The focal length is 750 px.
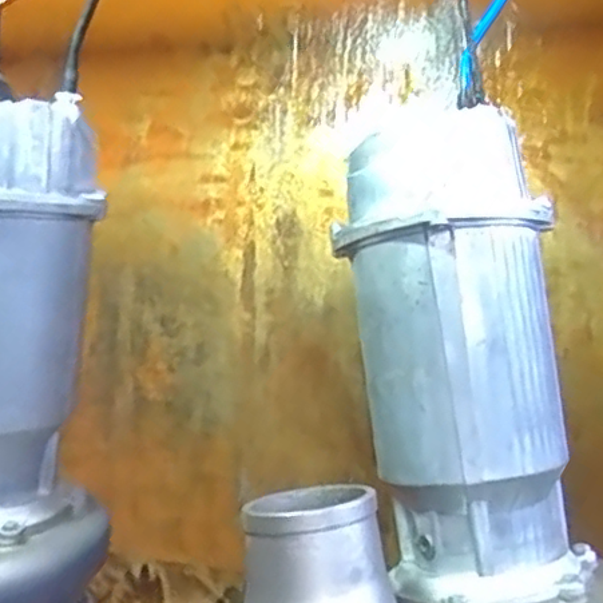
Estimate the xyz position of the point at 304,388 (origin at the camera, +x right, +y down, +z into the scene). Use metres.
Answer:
(0.007, 0.145, 1.327)

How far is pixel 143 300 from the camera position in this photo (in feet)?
4.646

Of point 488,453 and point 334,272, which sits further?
point 334,272

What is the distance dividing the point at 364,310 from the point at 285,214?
84.2 centimetres

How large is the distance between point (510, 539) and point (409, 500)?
0.205 ft

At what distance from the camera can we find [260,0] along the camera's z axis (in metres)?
1.364

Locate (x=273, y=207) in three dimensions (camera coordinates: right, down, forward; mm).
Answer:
(-48, -166, 1319)

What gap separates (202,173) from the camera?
54.02 inches

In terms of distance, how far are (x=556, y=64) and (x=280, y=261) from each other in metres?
0.570

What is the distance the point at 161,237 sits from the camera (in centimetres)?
141.2

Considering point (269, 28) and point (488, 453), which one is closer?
point (488, 453)

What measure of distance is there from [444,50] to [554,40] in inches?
7.03

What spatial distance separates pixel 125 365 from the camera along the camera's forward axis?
4.767ft

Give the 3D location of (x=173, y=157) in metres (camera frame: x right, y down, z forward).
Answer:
(-0.236, -0.270, 1.399)

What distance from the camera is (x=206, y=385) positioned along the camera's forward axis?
139.8 cm

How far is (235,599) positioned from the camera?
147.0 cm

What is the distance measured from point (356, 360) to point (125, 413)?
460 millimetres

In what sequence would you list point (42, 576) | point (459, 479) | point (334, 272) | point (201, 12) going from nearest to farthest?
point (459, 479)
point (42, 576)
point (334, 272)
point (201, 12)

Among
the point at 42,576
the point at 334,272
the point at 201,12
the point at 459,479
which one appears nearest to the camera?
the point at 459,479

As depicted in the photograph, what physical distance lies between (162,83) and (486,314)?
3.733 ft

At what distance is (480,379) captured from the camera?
445 mm

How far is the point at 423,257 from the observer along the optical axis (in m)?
0.454
